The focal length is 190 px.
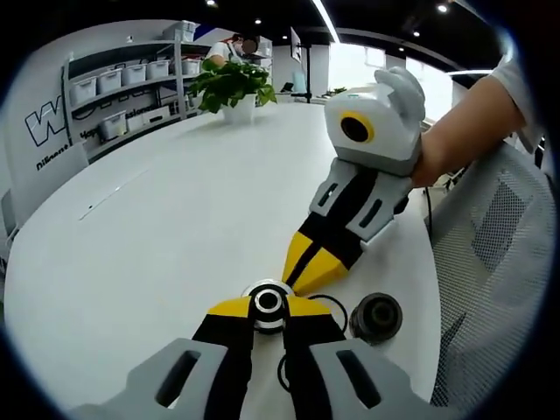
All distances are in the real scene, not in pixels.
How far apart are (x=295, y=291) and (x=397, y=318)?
0.09 meters

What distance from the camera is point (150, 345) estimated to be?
97mm

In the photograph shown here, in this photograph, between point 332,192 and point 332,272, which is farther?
point 332,192

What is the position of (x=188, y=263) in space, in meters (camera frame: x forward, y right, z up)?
(0.169, -0.090, -0.051)

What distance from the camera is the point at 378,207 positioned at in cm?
12.9

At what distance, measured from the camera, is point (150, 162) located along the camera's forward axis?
0.41 m

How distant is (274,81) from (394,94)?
5.30 m

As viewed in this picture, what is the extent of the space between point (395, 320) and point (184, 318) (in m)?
0.17

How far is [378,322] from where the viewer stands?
0.10 m

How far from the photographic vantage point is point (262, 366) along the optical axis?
9.8 cm

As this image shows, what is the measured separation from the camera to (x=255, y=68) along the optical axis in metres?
0.59

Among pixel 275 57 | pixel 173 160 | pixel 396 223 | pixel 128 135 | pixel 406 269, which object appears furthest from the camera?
pixel 275 57

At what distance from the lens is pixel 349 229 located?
0.13 m

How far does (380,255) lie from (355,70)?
5.57 metres

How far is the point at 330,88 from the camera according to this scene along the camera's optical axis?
4.14 m

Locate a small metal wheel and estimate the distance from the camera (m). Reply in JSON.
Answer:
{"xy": [268, 300], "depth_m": 0.125}

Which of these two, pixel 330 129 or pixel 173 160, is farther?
pixel 173 160

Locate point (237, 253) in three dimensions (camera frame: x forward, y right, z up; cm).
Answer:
(18.2, -4.0, -4.0)
